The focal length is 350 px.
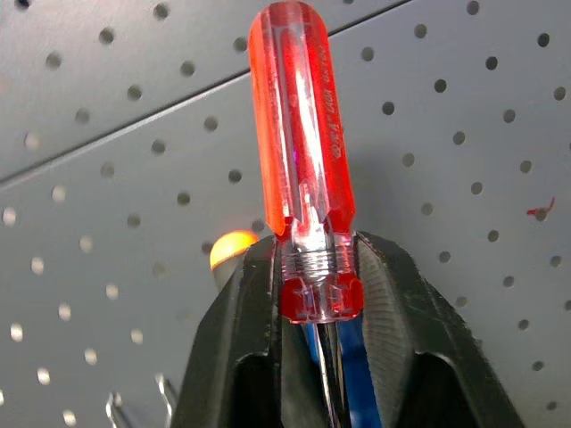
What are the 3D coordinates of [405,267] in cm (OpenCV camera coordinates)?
(2.6, 1.1, 7.6)

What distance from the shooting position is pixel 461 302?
0.654 ft

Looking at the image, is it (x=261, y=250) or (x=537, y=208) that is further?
(x=537, y=208)

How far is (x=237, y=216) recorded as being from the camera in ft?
0.611

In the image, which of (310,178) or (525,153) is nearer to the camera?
(310,178)

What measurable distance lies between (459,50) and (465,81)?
1.6cm

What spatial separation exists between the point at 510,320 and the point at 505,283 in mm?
24

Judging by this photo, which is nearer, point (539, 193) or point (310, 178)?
point (310, 178)

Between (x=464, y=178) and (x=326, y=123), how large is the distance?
0.124 m

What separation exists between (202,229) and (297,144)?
104 millimetres

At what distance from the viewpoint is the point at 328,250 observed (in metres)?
0.092

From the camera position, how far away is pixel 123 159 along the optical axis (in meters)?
0.179

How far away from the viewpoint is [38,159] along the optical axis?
17.7cm

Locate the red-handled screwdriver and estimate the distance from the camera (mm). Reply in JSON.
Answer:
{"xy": [298, 134], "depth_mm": 96}

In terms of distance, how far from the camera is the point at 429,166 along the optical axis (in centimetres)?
18.4

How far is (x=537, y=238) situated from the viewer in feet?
0.639

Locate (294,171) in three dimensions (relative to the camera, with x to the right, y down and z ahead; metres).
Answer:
(0.003, -0.012, 0.095)

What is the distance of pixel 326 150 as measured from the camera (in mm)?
96
